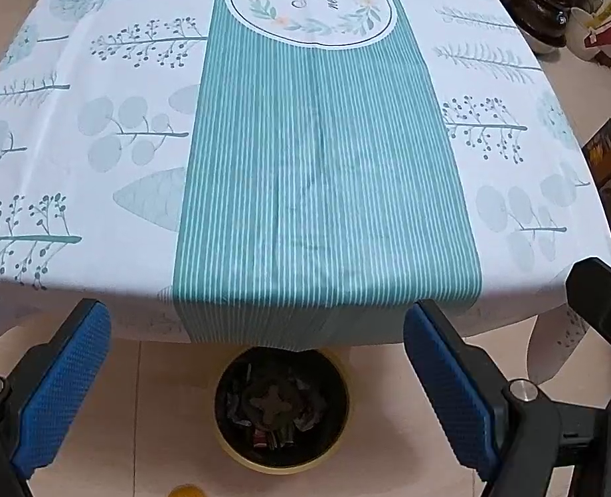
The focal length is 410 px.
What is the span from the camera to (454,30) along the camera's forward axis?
425 millimetres

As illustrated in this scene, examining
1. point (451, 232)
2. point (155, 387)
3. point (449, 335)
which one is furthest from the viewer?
point (155, 387)

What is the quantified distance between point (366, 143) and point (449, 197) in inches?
3.30

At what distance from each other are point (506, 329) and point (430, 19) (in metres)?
0.84

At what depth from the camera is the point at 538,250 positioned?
1.040 ft

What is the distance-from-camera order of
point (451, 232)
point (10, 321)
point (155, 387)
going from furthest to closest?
1. point (155, 387)
2. point (10, 321)
3. point (451, 232)

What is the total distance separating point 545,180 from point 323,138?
0.742ft

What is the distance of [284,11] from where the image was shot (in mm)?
392

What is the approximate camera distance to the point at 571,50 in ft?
5.27

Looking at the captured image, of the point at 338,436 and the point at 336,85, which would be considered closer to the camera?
the point at 336,85

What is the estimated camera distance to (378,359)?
914mm

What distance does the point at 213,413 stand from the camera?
60.5 cm

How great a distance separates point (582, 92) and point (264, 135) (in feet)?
6.15

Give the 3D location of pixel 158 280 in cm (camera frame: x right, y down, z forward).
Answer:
(-9.9, 2.3, 26.5)

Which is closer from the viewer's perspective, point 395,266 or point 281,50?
point 395,266

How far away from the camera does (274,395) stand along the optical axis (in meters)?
0.74

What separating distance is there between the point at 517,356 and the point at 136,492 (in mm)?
971

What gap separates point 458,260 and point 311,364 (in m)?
0.49

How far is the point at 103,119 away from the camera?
0.31 meters

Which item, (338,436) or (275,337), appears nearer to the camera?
(275,337)

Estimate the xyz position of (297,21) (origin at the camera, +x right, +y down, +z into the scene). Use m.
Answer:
(-0.003, -0.240, 0.388)

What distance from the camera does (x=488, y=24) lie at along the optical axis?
0.44 metres

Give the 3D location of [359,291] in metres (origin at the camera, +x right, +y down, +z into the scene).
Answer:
(0.038, 0.030, 0.284)
